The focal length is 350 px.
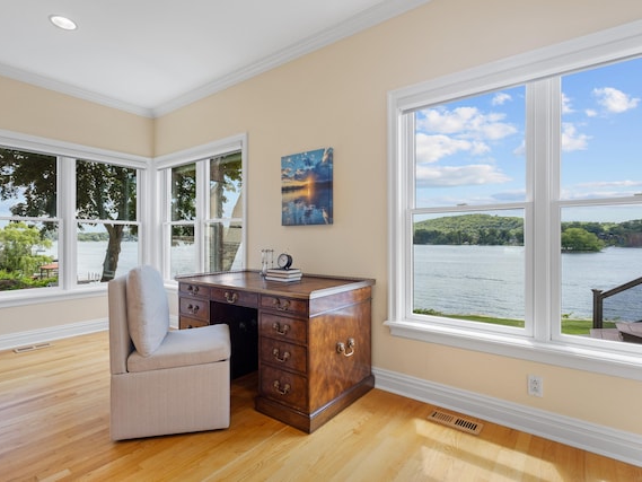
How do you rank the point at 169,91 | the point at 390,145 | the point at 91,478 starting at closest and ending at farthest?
the point at 91,478
the point at 390,145
the point at 169,91

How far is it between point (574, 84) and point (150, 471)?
3027 millimetres

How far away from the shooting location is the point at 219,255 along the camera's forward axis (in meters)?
4.03

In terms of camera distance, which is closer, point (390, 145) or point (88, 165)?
point (390, 145)

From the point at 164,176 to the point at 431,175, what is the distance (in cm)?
357

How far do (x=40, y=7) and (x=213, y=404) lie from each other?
3030mm

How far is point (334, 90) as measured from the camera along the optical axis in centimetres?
284

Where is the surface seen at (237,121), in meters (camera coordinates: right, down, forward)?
(-0.85, -1.22, 3.61)

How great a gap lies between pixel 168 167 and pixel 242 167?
1.48m

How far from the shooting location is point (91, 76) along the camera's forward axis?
11.9ft

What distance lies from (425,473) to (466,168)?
181cm

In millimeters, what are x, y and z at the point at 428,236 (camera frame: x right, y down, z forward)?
(760, -32, 2522)

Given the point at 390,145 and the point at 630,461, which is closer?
the point at 630,461

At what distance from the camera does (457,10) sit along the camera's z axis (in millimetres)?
2272

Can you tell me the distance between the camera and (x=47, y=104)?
3743 mm

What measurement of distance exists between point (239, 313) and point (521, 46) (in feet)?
8.72

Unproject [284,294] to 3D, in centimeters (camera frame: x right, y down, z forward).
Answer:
(-21, 31, 209)

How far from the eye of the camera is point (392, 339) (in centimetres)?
255

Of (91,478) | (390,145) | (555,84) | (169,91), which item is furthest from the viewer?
(169,91)

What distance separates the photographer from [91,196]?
419 cm

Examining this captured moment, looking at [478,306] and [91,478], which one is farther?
[478,306]

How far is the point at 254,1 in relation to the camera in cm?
250

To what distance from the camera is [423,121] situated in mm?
2544
